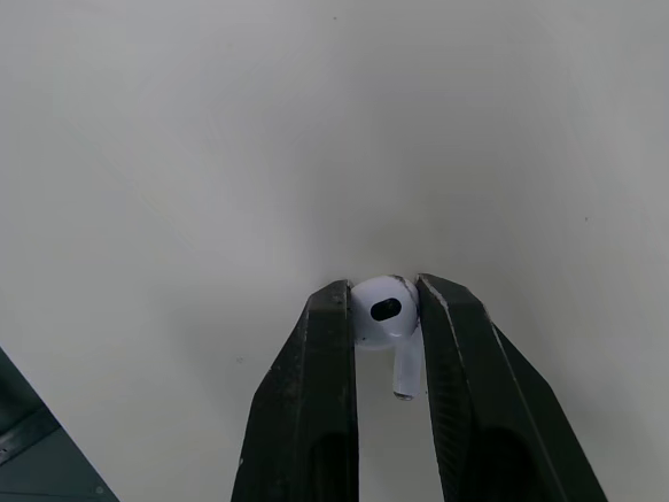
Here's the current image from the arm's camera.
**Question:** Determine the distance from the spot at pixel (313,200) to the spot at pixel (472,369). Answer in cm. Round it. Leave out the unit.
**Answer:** 5

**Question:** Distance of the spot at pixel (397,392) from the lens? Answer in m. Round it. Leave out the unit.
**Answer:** 0.10

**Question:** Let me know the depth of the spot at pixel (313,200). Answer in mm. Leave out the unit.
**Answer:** 101

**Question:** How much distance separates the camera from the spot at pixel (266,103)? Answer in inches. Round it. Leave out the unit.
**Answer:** 4

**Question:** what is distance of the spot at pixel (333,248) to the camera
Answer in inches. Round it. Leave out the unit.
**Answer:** 4

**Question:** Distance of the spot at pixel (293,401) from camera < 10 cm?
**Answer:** Yes.

